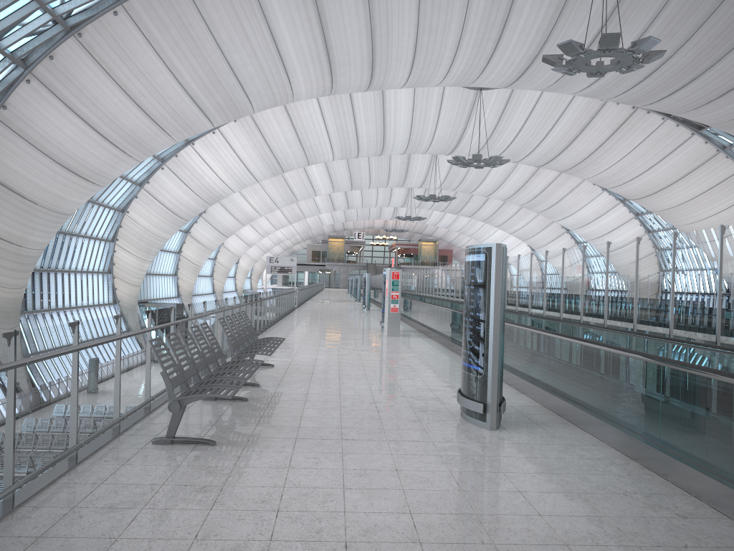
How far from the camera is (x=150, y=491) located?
4234 mm

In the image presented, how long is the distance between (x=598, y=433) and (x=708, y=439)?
1.67 meters

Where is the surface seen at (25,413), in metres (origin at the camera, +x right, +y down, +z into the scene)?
(-2.24, 0.91, 4.17)

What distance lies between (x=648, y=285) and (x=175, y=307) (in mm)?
6254

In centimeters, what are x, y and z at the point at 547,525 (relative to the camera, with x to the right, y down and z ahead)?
(110, 152, 388)

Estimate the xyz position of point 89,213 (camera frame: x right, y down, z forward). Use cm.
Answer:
(-1709, -382, 3921)

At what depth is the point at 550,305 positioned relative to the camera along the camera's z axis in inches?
492

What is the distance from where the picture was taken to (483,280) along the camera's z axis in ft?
21.4

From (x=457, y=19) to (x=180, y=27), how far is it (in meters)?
11.2

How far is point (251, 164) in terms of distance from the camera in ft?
150

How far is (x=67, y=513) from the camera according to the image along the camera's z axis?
3812 mm

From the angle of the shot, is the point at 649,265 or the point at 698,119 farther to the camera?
the point at 698,119

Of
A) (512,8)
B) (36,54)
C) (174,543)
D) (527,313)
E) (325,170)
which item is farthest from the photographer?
(325,170)

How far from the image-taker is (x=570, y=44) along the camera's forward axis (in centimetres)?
2060

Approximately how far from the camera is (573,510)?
4.16 meters

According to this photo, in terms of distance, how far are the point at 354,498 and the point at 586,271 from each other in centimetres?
770

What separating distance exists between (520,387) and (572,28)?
22914 millimetres

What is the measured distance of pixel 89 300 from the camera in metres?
41.9

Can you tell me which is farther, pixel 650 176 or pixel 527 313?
pixel 650 176

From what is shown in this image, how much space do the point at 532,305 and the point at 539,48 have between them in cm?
1894

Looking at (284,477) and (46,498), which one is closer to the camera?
(46,498)

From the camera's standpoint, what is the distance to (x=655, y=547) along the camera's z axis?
11.8 ft

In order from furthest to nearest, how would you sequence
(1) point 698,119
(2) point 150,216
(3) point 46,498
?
(2) point 150,216 → (1) point 698,119 → (3) point 46,498
